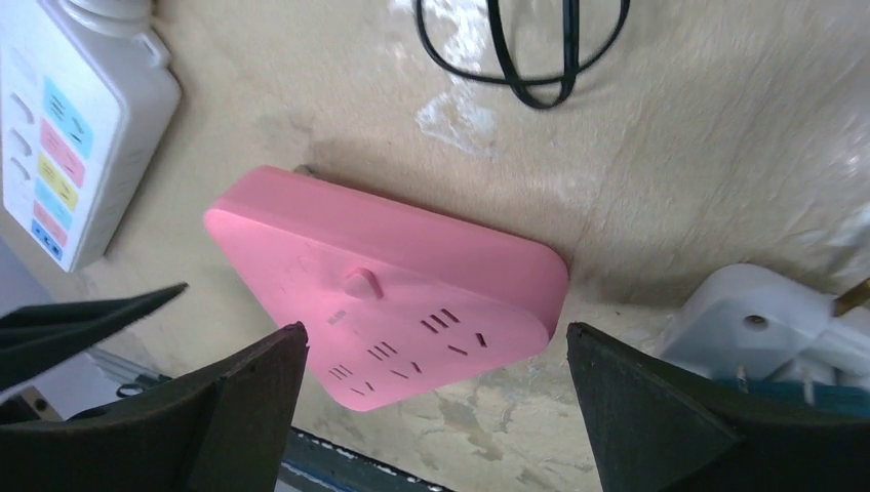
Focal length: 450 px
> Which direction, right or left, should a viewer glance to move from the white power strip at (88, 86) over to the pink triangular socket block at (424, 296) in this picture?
Right.
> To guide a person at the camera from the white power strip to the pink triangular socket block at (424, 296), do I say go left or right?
Right.
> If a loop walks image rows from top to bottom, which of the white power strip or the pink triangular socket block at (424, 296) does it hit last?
The pink triangular socket block.
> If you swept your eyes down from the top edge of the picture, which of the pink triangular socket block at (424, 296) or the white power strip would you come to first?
The white power strip.
